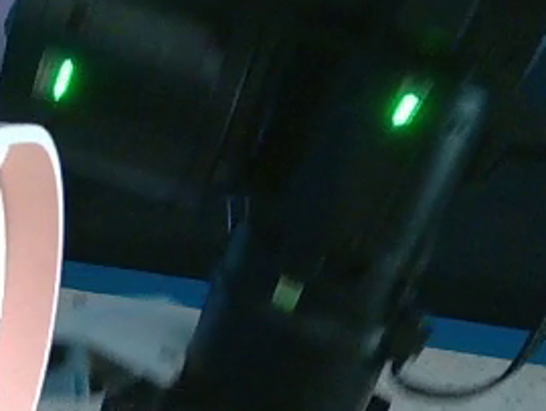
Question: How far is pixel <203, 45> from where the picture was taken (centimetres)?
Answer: about 19.4 cm

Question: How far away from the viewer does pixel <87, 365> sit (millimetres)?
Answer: about 239 mm

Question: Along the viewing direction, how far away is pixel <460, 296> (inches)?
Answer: about 27.4 in

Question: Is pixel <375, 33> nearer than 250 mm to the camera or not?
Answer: yes

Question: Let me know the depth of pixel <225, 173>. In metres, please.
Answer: about 0.212 m

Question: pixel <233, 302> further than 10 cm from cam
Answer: yes

